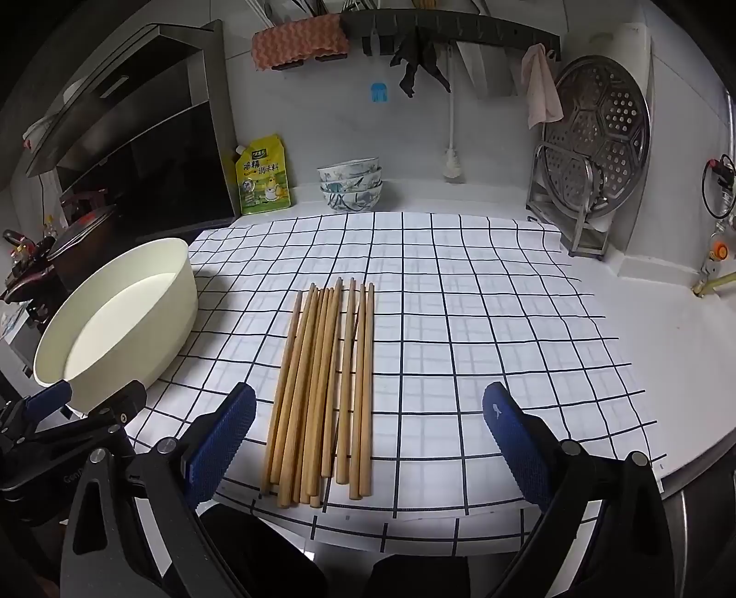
[INFO] front-most of the checked cloth at pixel column 460, row 299, point column 556, row 203: checked cloth at pixel column 460, row 299
[INFO] point column 582, row 218 distance from viewpoint (centimetres): 34.0
[INFO] more distant: point column 394, row 326 or point column 395, row 461: point column 394, row 326
[INFO] point column 370, row 499 depth (centimetres): 16.2
[INFO] direct distance point column 328, row 131–the checked cloth at pixel column 460, row 299 (centimetres): 45.9
[INFO] depth of point column 423, row 491 (centimetres): 16.3
[INFO] distance camera to point column 328, row 131 (centimetres): 50.6
